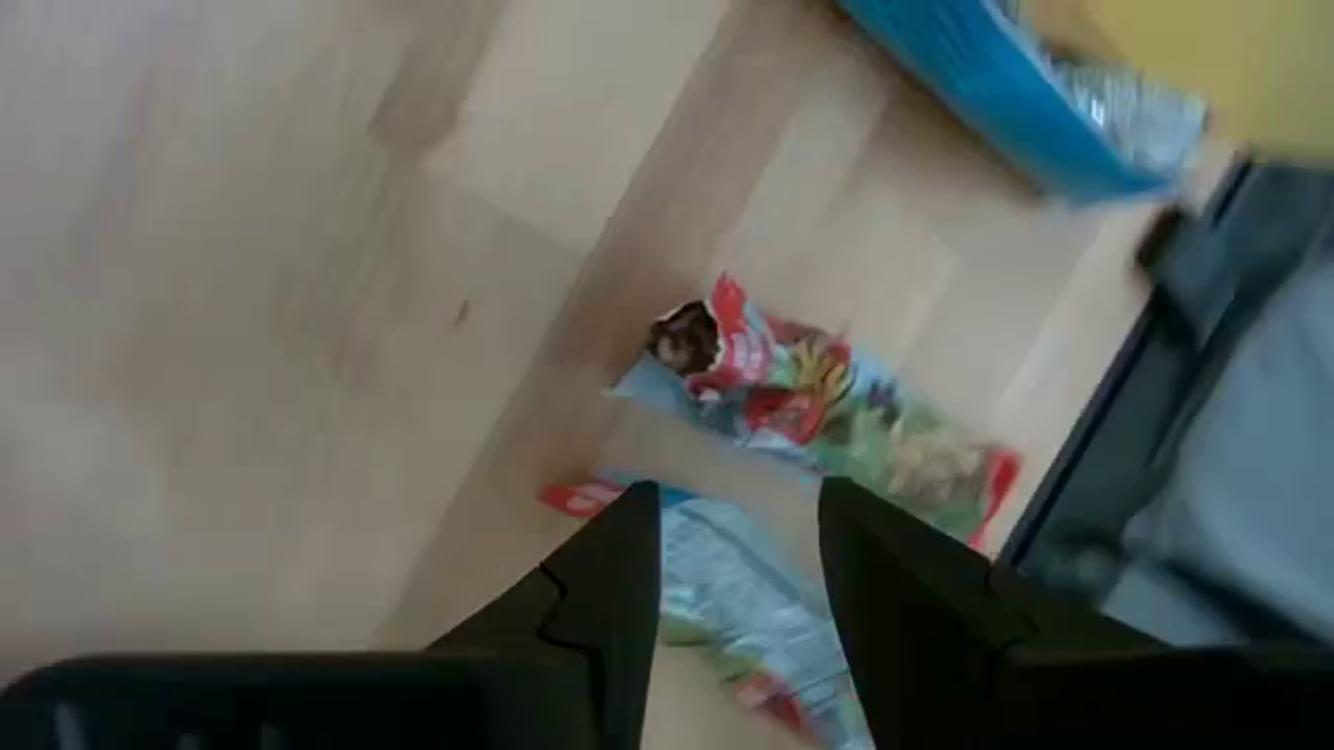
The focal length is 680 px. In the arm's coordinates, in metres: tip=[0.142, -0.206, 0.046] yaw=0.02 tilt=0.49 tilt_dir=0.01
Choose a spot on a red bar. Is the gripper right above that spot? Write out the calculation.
Red bar: pixel (822, 407)
Where the gripper would land: (619, 404)
Gap right in the image ≈ 0.040 m
Gap up in the image ≈ -0.001 m
Image right, in the arm's axes = (cos(yaw), sin(yaw)) = (cos(0.02), sin(0.02)) = (1.000, 0.020)
Image up, in the arm's axes = (-sin(yaw), cos(yaw)) = (-0.020, 1.000)
Move = gap right × image right + gap up × image up = 0.040 × (1.000, 0.020) + (-0.001) × (-0.020, 1.000) = (0.040, 0.000) m
New position = tip + move = (0.142, -0.206) + (0.040, 0.000) = (0.182, -0.206) m
Distance to move = √(0.040² + 0.000²) = 0.040 m
Lined up (within 0.02 m)? 0.040 ≥ 0.02, so no
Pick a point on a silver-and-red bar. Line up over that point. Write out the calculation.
Silver-and-red bar: pixel (718, 605)
Where the gripper would land: (619, 404)
Gap right in the image ≈ 0.019 m
Gap up in the image ≈ -0.050 m
Image right, in the arm's axes = (cos(yaw), sin(yaw)) = (cos(0.02), sin(0.02)) = (1.000, 0.020)
Image up, in the arm's axes = (-sin(yaw), cos(yaw)) = (-0.020, 1.000)
Move = gap right × image right + gap up × image up = 0.019 × (1.000, 0.020) + (-0.050) × (-0.020, 1.000) = (0.020, -0.050) m
New position = tip + move = (0.142, -0.206) + (0.020, -0.050) = (0.162, -0.256) m
Distance to move = √(0.020² + (-0.050)²) = 0.054 m
Already lined up (within 0.02 m)? 0.054 ≥ 0.02, so no
